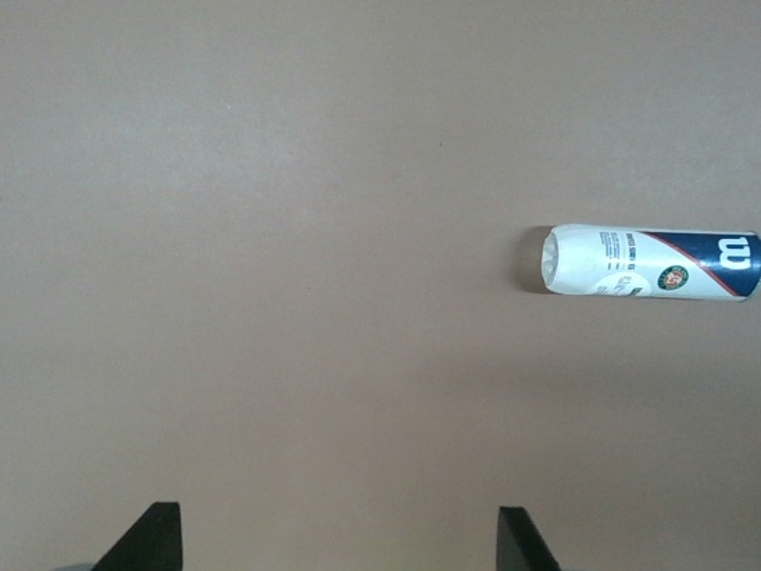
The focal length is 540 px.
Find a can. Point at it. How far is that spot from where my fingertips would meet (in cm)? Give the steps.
Where the fingertips would meet: pixel (340, 537), depth ≈ 16.4 cm
Can: pixel (589, 259), depth ≈ 54.7 cm
Ahead = object depth − fingertip depth = 54.7 − 16.4 = 38.3 cm
Right of the fingertips ≈ 23.0 cm
Down from the fingertips ≈ -13.8 cm
Straight-line distance = √(ahead² + right² + down²) = √(38.3² + 23.0² + (-13.8)²) = 46.8 cm
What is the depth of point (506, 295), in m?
0.63
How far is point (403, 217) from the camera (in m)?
0.61
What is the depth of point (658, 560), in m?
0.70
